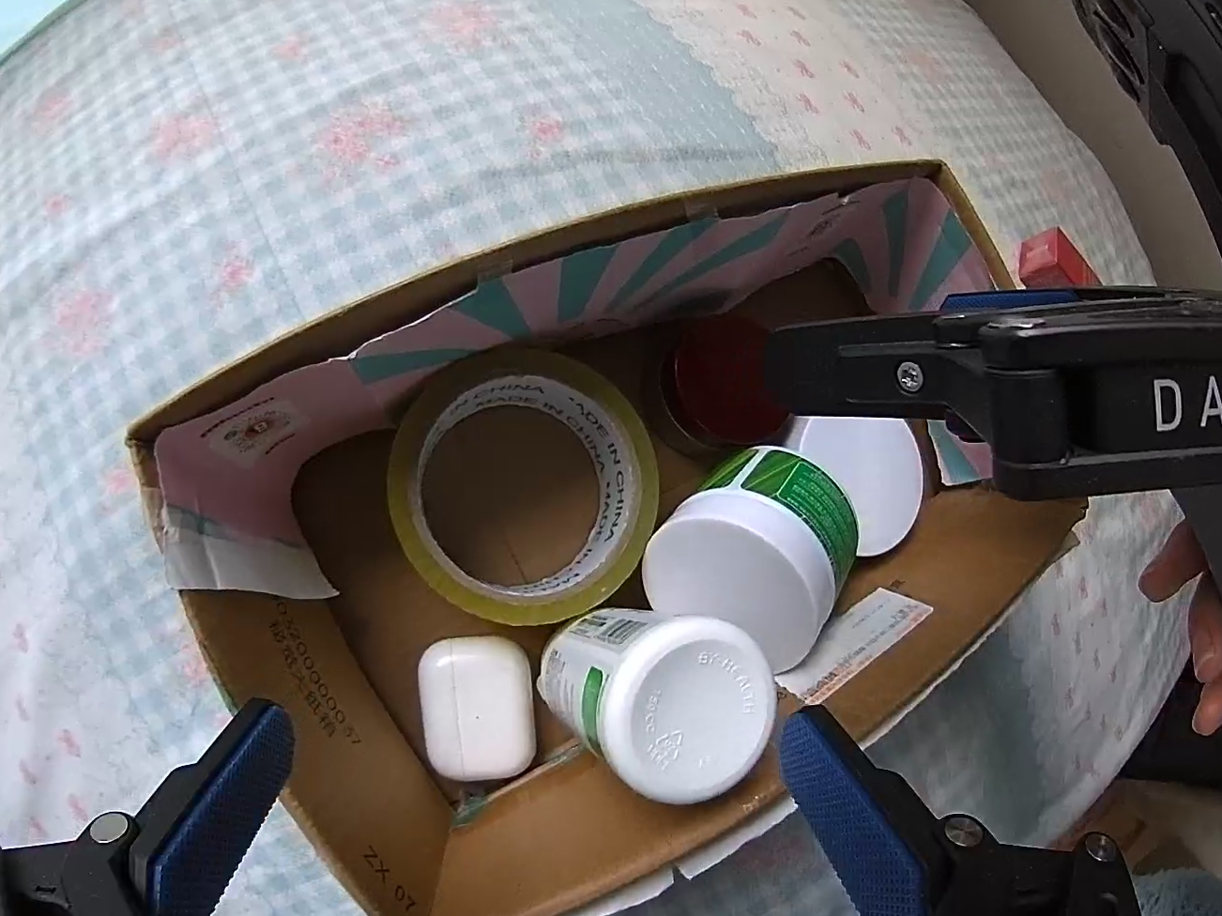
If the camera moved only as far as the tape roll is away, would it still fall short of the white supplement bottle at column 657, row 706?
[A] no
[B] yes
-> [A] no
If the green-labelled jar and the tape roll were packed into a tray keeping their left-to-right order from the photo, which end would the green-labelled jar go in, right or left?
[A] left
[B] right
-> [B] right
